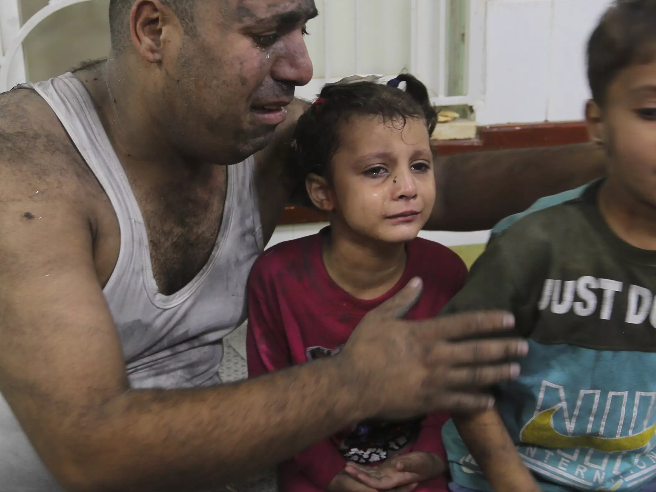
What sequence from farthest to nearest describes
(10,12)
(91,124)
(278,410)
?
(10,12) → (91,124) → (278,410)

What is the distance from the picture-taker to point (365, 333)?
3.36 feet

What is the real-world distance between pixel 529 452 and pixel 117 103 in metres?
0.76

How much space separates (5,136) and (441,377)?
0.62 metres

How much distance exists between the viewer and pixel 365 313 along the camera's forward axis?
134 cm

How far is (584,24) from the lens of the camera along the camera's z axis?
2219 mm

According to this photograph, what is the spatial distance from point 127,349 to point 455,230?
71cm

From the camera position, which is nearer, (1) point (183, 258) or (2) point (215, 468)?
(2) point (215, 468)

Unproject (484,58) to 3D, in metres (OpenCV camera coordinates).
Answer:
(0.39, -0.46, 2.20)

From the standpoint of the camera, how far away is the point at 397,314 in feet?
3.45

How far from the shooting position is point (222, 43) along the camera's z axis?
1.11 m

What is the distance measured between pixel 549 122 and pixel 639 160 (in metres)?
1.24

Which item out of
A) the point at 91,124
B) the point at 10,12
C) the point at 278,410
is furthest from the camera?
the point at 10,12

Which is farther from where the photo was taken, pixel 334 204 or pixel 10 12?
pixel 10 12

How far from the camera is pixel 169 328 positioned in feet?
4.20

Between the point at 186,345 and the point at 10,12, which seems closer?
the point at 186,345

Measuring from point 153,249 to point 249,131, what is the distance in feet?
0.73

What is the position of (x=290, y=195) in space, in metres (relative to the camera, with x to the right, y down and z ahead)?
(-0.07, -0.09, 1.53)

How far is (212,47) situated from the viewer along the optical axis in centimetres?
111

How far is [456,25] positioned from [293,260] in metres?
1.08

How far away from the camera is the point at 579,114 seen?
229 cm

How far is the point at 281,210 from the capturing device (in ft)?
5.04

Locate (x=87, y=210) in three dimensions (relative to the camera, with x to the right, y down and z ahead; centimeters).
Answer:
(-31, -5, 112)
